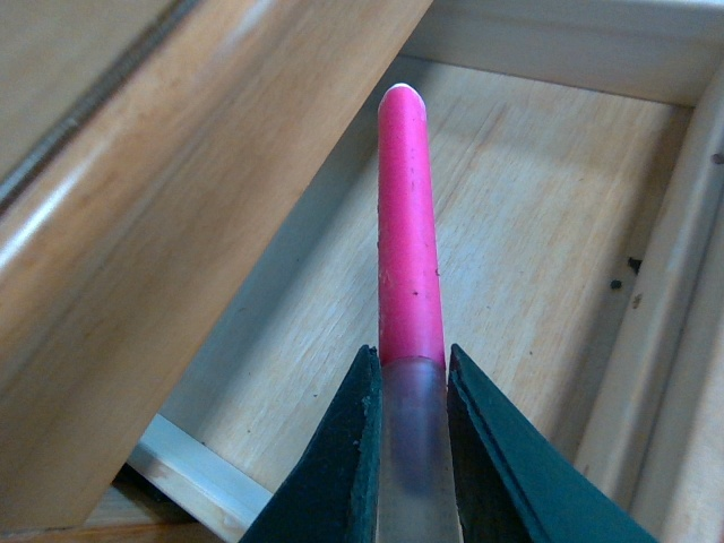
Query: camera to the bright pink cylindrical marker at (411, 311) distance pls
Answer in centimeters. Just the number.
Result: 10.7
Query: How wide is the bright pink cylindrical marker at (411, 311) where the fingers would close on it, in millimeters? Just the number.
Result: 15
